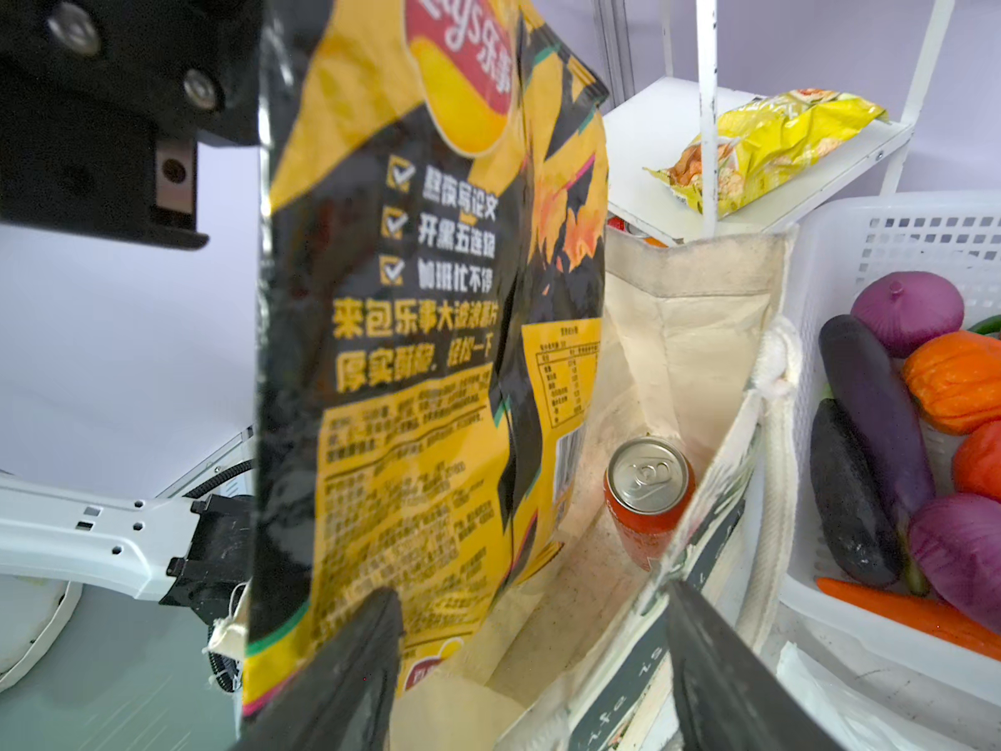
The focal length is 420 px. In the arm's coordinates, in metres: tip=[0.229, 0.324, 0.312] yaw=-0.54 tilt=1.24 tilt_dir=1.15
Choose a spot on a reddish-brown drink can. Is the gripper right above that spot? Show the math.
Reddish-brown drink can: at (648, 495)
Spot straight below the gripper: (585, 659)
Gap right in the picture ≈ 0.029 m
Gap up in the picture ≈ 0.102 m
Picture right, in the arm's axes = (cos(yaw), sin(yaw)) = (cos(-0.54), sin(-0.54)) = (0.858, -0.514)
Picture up, in the arm's axes = (-sin(yaw), cos(yaw)) = (0.514, 0.858)
Move = gap right * picture right + gap up * picture up = 0.029 * (0.858, -0.514) + 0.102 * (0.514, 0.858) = (0.077, 0.073) m
Target = tip + move = (0.229, 0.324) + (0.077, 0.073) = (0.306, 0.397) m
Distance to move = sqrt(0.077^2 + 0.073^2) = 0.106 m
Lined up (within 0.02 m)? 0.106 >= 0.02, so no
